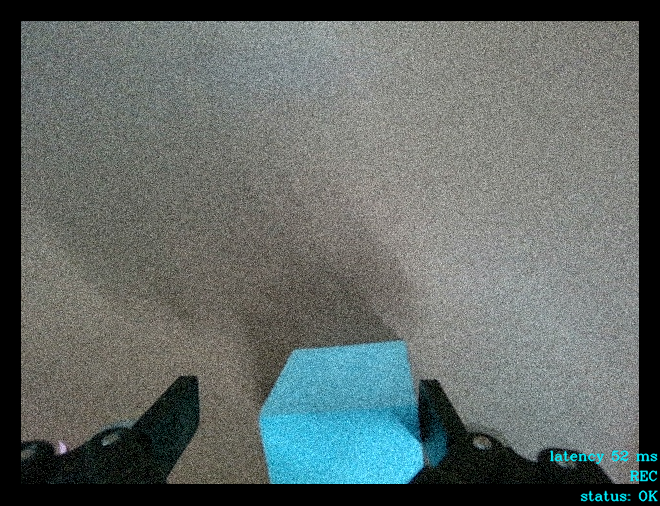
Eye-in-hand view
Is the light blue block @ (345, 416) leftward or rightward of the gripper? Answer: right
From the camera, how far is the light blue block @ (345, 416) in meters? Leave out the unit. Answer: 0.133
